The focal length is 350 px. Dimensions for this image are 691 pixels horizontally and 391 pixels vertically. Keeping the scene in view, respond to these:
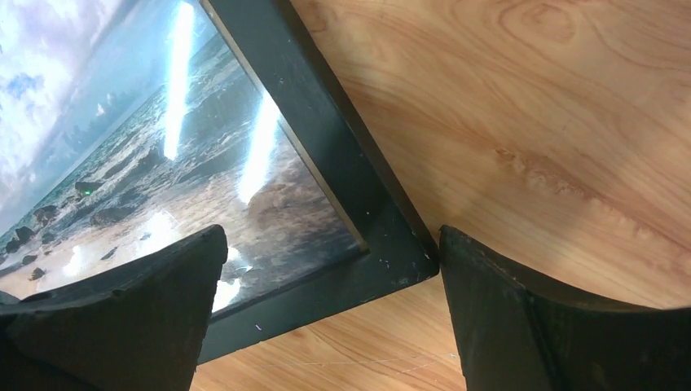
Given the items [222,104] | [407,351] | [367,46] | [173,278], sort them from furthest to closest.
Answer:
[407,351] → [222,104] → [367,46] → [173,278]

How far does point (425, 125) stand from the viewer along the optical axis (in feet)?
0.46

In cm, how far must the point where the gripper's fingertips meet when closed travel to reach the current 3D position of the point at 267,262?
4.5

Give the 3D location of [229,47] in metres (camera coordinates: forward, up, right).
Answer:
(0.144, 0.060, -0.046)

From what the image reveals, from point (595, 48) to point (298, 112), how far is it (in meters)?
0.10

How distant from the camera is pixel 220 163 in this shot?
0.544 feet

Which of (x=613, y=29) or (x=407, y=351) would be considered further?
(x=407, y=351)

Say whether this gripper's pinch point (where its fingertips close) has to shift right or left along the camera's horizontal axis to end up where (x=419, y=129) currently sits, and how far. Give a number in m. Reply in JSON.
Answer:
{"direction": "right", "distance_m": 0.037}

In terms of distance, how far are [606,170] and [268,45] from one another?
13.4 cm

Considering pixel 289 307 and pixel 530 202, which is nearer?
pixel 530 202

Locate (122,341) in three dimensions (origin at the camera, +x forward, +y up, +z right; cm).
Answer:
(8.1, -3.5, -5.2)

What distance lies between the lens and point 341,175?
0.14 m

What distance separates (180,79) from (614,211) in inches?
7.39

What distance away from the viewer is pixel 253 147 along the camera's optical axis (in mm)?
158

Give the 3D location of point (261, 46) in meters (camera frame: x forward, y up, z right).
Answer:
(0.132, 0.055, -0.030)

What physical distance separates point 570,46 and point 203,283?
152 millimetres

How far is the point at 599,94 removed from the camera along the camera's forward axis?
12.0 cm

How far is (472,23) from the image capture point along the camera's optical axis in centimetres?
12.2

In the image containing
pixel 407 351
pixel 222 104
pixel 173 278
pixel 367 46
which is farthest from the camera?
pixel 407 351

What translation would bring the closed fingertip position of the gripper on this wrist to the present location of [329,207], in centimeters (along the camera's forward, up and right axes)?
(0.8, 1.2, 0.0)

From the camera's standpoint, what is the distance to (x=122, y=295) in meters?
0.08

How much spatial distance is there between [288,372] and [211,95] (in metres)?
0.16

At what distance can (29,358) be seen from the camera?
59mm

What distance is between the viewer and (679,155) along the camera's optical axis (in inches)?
4.73

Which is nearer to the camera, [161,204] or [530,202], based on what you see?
[530,202]

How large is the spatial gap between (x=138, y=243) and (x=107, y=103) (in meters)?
0.08

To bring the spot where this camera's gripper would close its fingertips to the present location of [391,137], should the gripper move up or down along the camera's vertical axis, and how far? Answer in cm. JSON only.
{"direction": "up", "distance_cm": 4.1}
